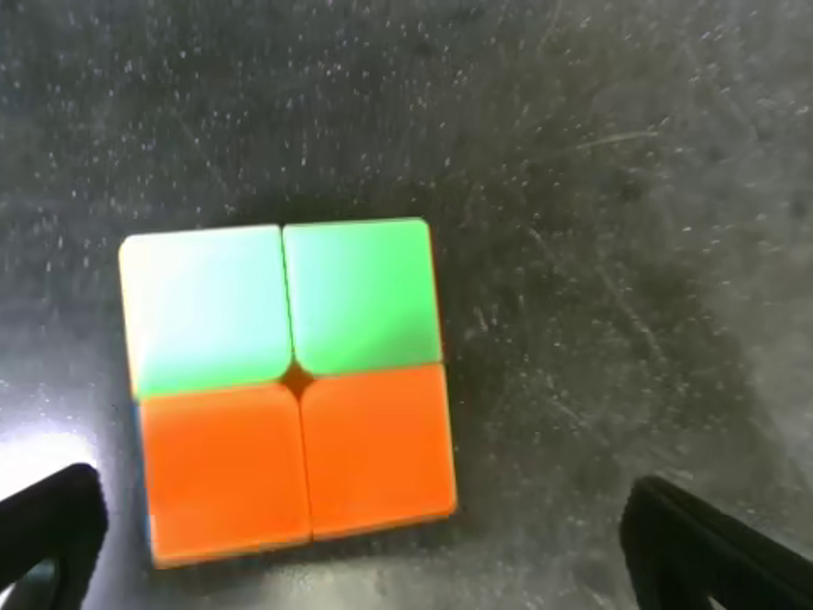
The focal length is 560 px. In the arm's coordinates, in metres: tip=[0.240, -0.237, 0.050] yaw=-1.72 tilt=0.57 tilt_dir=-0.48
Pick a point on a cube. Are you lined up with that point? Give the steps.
Cube: pixel (287, 388)
Where the gripper would land: (366, 480)
Gap right in the image ≈ -0.015 m
Gap up in the image ≈ 0.017 m
Image right, in the arm's axes = (cos(yaw), sin(yaw)) = (cos(-1.72), sin(-1.72)) = (-0.149, -0.989)
Image up, in the arm's axes = (-sin(yaw), cos(yaw)) = (0.989, -0.149)
Move = gap right × image right + gap up × image up = -0.015 × (-0.149, -0.989) + 0.017 × (0.989, -0.149) = (0.019, 0.012) m
Goal = tip + move = (0.240, -0.237) + (0.019, 0.012) = (0.259, -0.225) m
Length of the move = √(0.019² + 0.012²) = 0.022 m
Lined up (within 0.02 m)? 0.022 ≥ 0.02, so no
